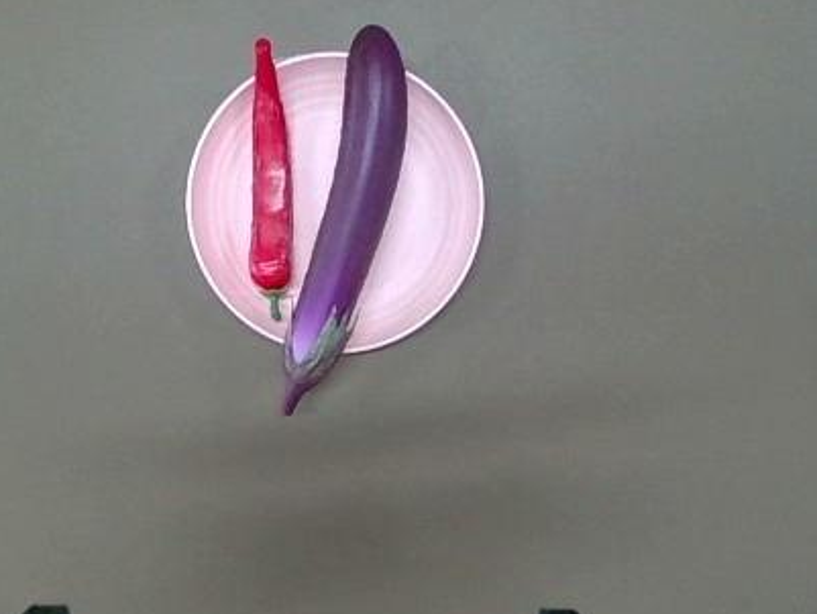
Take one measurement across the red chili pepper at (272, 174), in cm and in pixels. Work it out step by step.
Actual span ≈ 14.8 cm
Edges: (269, 298), (275, 70)
Span in the image = √((275 − 269)² + (298 − 70)²) = 228 px
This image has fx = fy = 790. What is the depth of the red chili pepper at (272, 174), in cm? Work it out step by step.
Distance from the camera = focal length × actual span / span in the image = 790 × 14.8 / 228 = 51.3 cm
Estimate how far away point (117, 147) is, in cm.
54.5
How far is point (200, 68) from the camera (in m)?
0.538
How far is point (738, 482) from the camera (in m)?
0.559
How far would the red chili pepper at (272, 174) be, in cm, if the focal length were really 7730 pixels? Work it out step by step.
Distance from the camera = focal length × actual span / span in the image = 7730 × 14.8 / 228 = 501.8 cm
